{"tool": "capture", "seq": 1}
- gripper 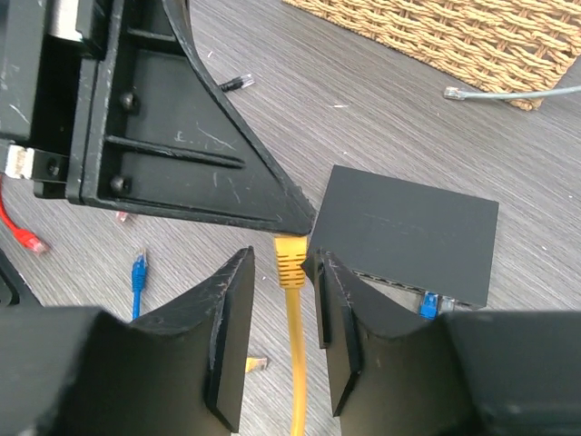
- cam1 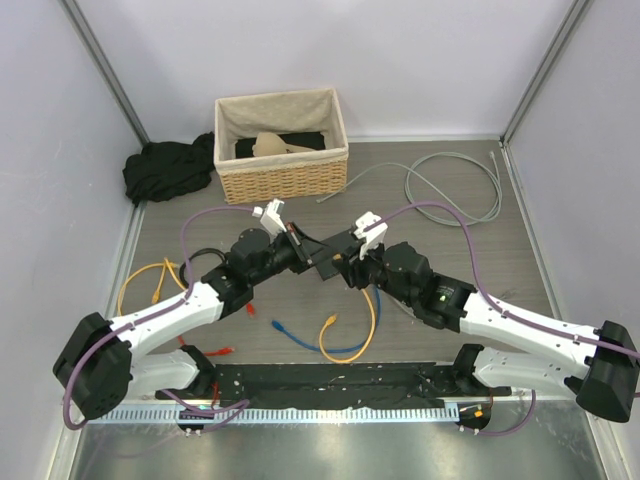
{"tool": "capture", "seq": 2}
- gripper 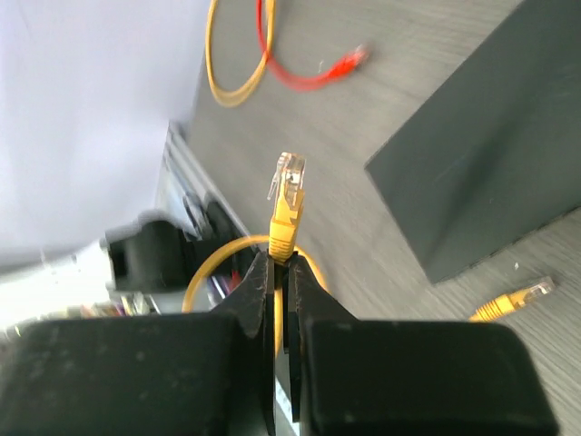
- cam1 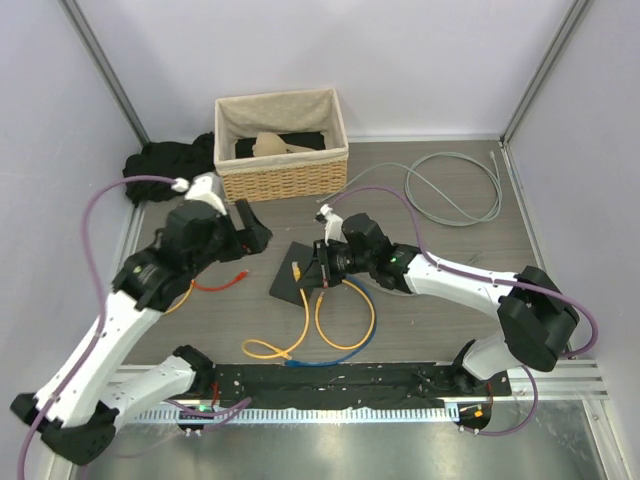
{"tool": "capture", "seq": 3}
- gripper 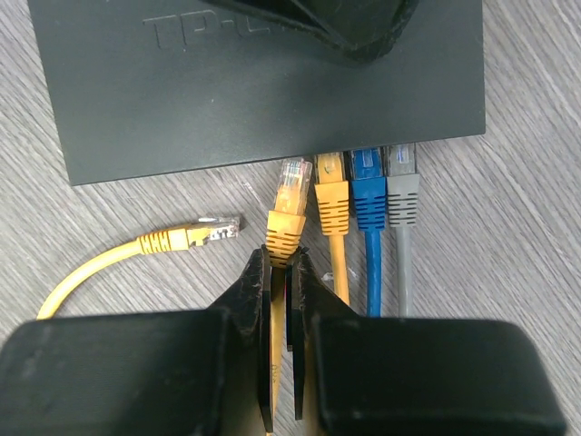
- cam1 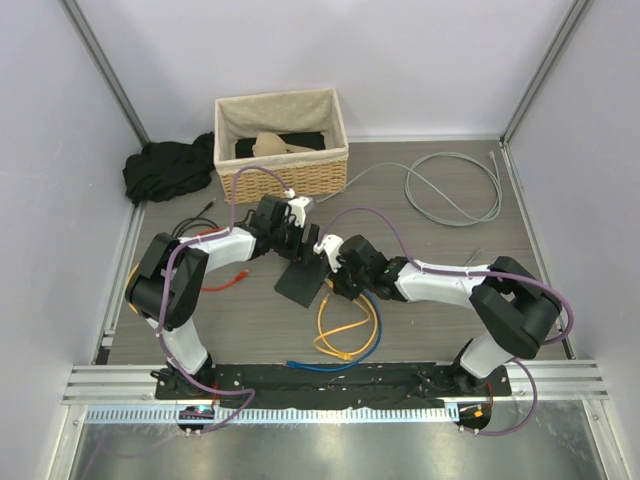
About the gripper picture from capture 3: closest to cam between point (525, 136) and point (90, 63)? point (90, 63)
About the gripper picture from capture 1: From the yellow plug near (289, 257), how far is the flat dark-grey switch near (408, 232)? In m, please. 0.204
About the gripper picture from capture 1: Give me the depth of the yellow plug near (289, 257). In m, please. 0.149
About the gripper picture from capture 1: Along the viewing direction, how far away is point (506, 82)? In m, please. 0.374
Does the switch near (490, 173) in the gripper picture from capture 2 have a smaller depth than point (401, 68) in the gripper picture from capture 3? Nope.
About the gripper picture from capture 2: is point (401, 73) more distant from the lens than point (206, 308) Nope.
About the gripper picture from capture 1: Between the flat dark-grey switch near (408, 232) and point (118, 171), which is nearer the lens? point (118, 171)
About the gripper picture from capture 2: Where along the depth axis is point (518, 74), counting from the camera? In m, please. 0.180
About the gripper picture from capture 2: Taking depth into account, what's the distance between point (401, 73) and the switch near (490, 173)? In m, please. 0.113
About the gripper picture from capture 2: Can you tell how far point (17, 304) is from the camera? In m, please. 0.381
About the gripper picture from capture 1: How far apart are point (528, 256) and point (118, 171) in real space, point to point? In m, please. 0.352
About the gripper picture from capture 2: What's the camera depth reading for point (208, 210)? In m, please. 0.529
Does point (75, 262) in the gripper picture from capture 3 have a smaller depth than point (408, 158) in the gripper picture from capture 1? Yep.
